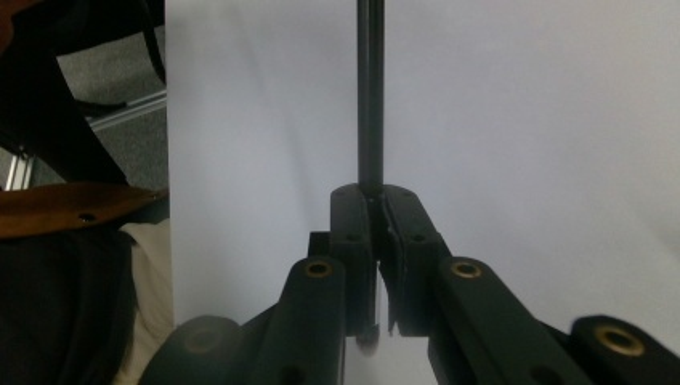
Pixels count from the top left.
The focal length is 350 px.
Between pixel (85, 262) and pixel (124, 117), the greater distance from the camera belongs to pixel (124, 117).
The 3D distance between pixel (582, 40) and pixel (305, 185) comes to nine inches.
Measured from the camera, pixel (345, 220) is three inches away.
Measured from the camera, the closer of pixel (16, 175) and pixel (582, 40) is pixel (582, 40).
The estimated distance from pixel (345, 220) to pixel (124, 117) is fifty-two inches.
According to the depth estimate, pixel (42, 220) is twelve inches from the camera.
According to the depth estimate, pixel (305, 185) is nine inches from the camera.
